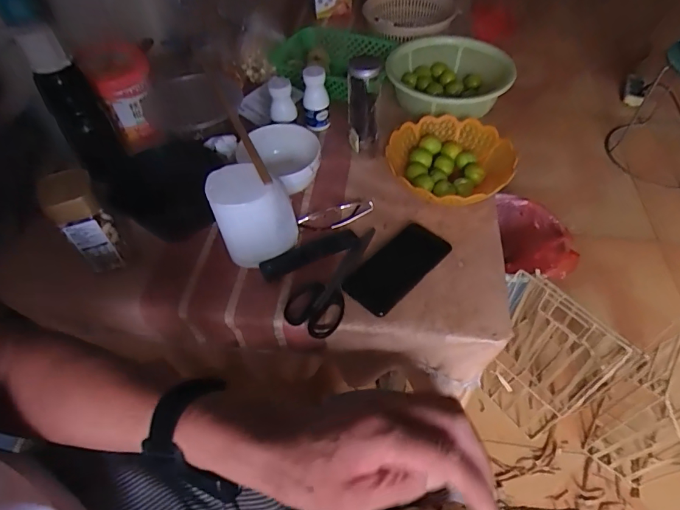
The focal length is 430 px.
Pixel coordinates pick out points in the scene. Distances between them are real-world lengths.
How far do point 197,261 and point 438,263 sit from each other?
34.7cm

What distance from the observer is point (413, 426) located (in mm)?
264

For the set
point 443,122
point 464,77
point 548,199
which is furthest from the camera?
point 548,199

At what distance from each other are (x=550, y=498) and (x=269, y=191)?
0.779 m

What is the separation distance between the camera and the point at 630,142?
1359mm

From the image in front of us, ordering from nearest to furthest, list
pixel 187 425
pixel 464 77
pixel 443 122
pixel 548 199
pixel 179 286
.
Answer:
pixel 187 425 → pixel 179 286 → pixel 443 122 → pixel 464 77 → pixel 548 199

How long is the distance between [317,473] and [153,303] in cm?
42.4

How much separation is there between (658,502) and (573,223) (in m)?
0.669

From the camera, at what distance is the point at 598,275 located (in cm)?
107.3

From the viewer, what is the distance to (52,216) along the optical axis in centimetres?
53.5

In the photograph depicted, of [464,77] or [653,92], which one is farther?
[653,92]

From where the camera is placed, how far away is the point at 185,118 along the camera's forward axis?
72.8 cm

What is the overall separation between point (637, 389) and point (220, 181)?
826mm

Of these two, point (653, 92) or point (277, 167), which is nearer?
point (277, 167)

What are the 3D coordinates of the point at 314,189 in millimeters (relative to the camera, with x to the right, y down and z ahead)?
(-44, -112, 734)

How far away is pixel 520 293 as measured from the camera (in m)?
0.857

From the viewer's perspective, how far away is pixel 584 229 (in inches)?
46.22

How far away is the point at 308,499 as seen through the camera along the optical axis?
270 mm

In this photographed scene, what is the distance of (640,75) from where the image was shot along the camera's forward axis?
161.7cm

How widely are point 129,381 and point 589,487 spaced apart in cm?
86.7

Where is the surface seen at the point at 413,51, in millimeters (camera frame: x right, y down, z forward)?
(151, -418, 883)

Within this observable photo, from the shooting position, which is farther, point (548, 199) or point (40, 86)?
point (548, 199)

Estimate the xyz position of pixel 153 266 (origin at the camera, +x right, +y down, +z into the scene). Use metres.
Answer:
(-0.270, 0.016, 0.620)
